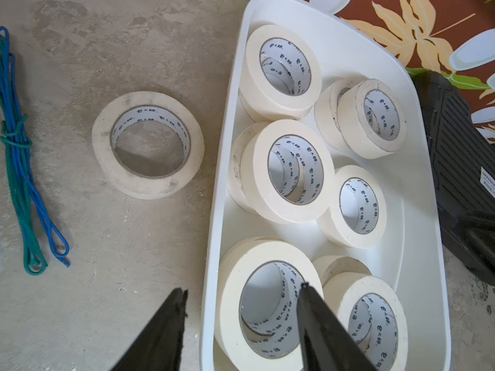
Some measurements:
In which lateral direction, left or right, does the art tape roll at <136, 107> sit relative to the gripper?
I'd say left.
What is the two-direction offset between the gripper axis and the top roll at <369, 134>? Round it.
It's 18 centimeters to the right and 3 centimeters down in the gripper's frame.
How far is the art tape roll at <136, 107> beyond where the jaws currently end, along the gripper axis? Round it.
20 centimeters forward.
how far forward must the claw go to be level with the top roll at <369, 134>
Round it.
Approx. 27 centimeters.
